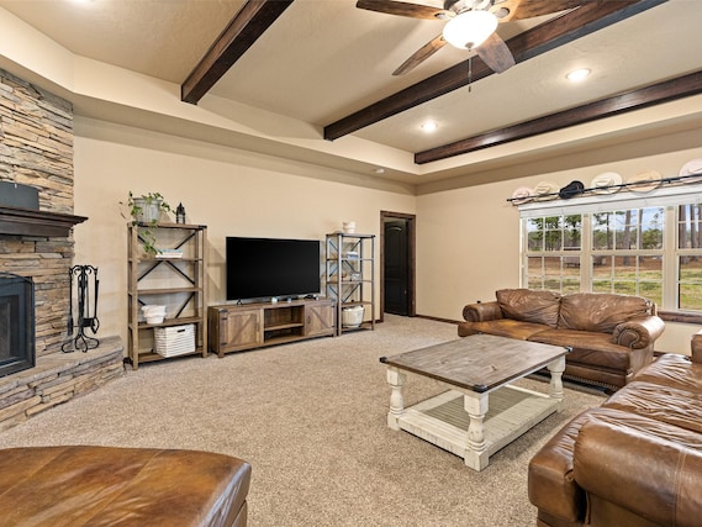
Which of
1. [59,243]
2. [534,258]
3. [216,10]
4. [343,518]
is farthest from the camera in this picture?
[534,258]

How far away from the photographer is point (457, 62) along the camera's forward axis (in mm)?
3255

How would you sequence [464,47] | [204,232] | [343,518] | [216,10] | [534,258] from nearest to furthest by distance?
[343,518] < [464,47] < [216,10] < [204,232] < [534,258]

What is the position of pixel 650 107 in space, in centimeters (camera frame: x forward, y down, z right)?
(372, -167, 323)

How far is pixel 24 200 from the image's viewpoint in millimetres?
2889

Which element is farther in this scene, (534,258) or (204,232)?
(534,258)

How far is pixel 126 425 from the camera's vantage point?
101 inches

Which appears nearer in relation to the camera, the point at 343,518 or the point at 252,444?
the point at 343,518

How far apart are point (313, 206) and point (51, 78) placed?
10.8 ft

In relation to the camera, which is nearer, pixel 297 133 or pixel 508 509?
pixel 508 509

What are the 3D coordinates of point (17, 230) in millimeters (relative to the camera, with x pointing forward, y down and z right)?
(2806, -257, -2577)

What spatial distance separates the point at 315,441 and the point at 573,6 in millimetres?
3071

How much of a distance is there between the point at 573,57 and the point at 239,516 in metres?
4.04

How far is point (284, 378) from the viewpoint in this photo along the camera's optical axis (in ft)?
11.6

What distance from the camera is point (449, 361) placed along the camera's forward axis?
98.3 inches

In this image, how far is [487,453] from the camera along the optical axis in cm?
205

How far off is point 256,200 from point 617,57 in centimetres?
429

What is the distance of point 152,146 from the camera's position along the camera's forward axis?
4.25 m

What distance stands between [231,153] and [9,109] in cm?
220

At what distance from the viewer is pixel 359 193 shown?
6.23 metres

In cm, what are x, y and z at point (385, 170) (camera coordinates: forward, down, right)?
(593, -155, 58)

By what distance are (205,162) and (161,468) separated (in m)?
4.12

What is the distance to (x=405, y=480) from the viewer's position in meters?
1.91
